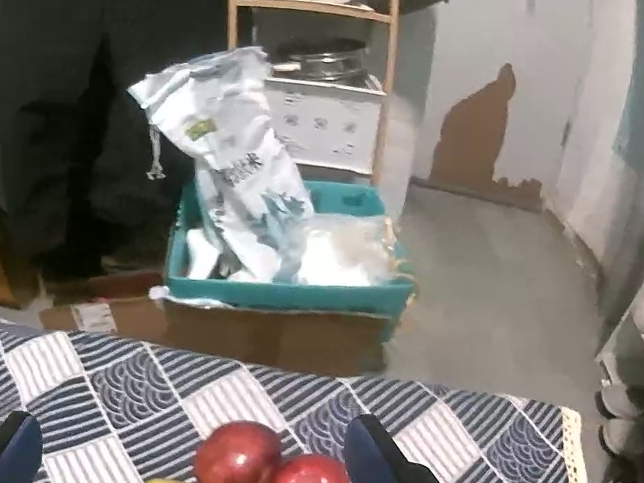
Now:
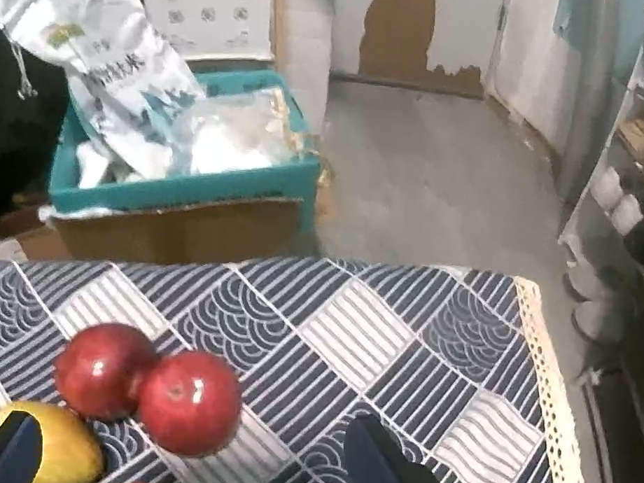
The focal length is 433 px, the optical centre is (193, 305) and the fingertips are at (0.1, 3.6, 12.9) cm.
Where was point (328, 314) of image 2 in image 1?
[416, 430]
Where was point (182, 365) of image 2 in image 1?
[312, 466]
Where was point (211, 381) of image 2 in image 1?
[333, 481]
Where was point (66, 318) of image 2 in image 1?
[196, 406]
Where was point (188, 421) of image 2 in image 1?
out of view
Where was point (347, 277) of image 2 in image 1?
[434, 400]
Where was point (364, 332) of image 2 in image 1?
[442, 447]
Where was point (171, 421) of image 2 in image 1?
out of view
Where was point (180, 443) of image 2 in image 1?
out of view
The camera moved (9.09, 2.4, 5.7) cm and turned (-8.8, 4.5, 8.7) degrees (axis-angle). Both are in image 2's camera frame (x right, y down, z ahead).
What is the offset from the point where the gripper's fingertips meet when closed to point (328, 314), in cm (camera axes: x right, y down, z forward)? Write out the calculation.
Same point in image 1: (416, 430)
Lens distortion: too large to triangulate
Depth ≈ 34.7 cm
Right of the camera ≈ 11.2 cm
Down from the camera ≈ 0.8 cm
Offset = (right, down, depth) - fingertips = (11.2, 0.8, 34.7) - (0.1, 3.6, 12.9) = (11.1, -2.8, 21.8) cm
Would the fingertips close on that exact spot? no
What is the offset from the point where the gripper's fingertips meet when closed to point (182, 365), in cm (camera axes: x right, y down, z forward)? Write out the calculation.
Same point in image 1: (312, 466)
Lens distortion: too large to triangulate
Depth ≈ 28.0 cm
Right of the camera = (x - centre x) · depth / focal length = (182 - 193) · 28.0 / 433 = -0.7 cm
Down from the camera = (y - centre y) · depth / focal length = (365 - 305) · 28.0 / 433 = 3.9 cm
Offset = (right, down, depth) - fingertips = (-0.7, 3.9, 28.0) - (0.1, 3.6, 12.9) = (-0.8, 0.3, 15.1) cm
Would the fingertips close on that exact spot? no
